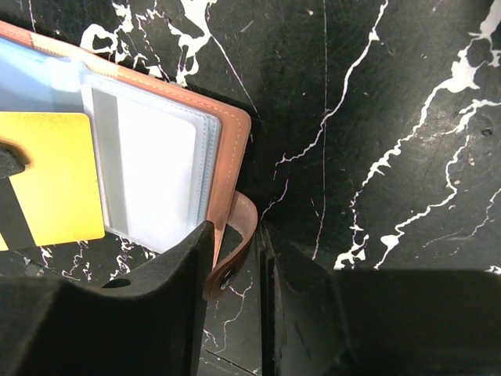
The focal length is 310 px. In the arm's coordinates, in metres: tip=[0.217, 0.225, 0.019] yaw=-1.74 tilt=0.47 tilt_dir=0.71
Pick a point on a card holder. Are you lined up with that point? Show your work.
Card holder: at (52, 76)
Spot straight below the gripper: (235, 224)
Error right in the image ~ -0.080 m
Error up in the image ~ 0.064 m
Image right, in the arm's axes = (cos(yaw), sin(yaw)) = (cos(-1.74), sin(-1.74)) = (-0.168, -0.986)
Image up, in the arm's axes = (-sin(yaw), cos(yaw)) = (0.986, -0.168)
Move = error right * image right + error up * image up = -0.080 * (-0.168, -0.986) + 0.064 * (0.986, -0.168) = (0.077, 0.068) m
Goal = tip + move = (0.217, 0.225) + (0.077, 0.068) = (0.294, 0.293) m
Length of the move = sqrt(0.077**2 + 0.068**2) = 0.103 m
Lined up (within 0.02 m)? 0.103 >= 0.02, so no
